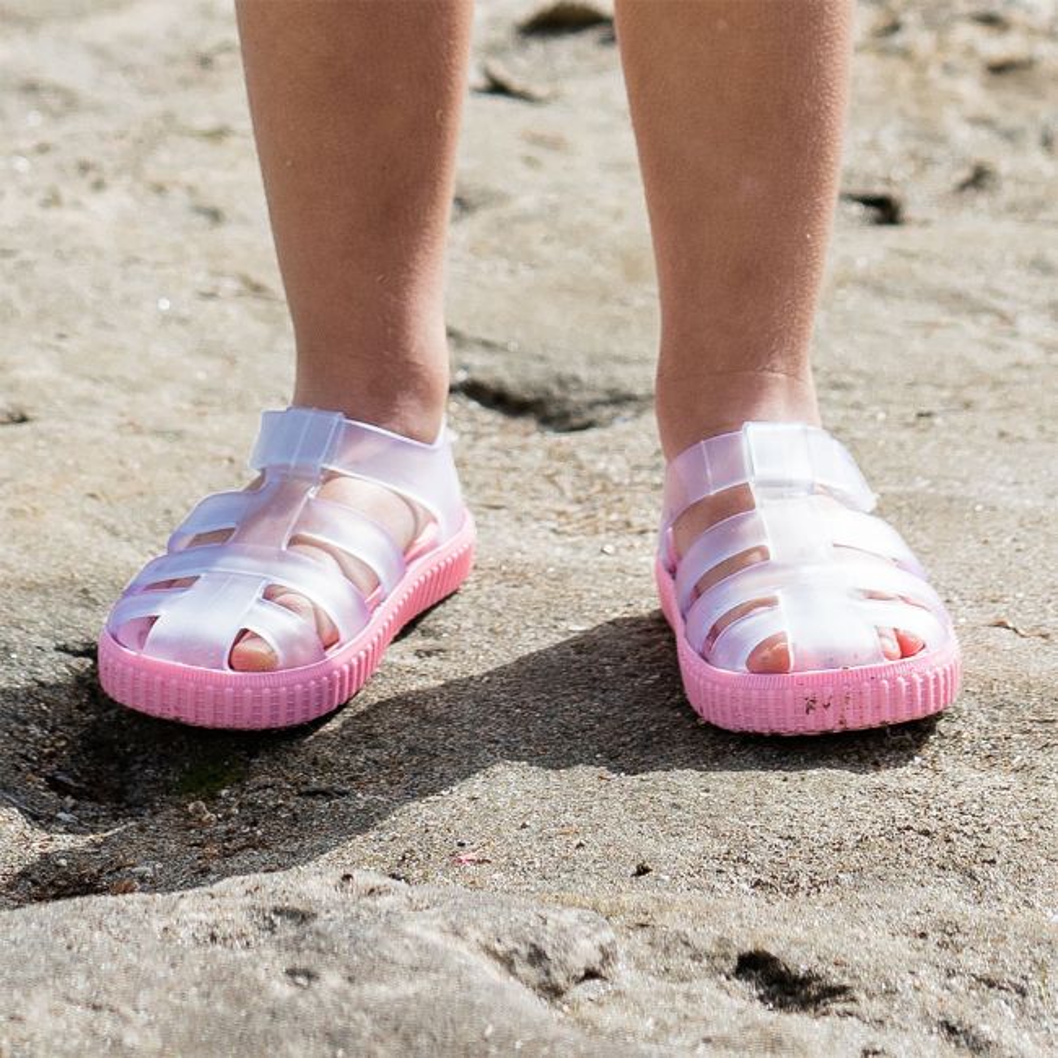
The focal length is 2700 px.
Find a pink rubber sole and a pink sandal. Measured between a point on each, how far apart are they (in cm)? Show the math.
Pink rubber sole: at (285, 682), depth ~ 72.4 cm
Pink sandal: at (256, 559), depth ~ 75.4 cm
Gap in the image plane ~ 3.5 cm
Depth gap = 75.4 - 72.4 = 3.0 cm
Total distance = sqrt(gap in the image plane**2 + depth gap**2) = sqrt(3.5**2 + 3.0**2) = 4.6 cm
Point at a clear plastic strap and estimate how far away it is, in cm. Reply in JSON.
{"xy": [804, 573], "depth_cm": 73.8}
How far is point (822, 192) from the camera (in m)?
0.754
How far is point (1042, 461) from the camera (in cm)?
89.3
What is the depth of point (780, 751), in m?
0.711
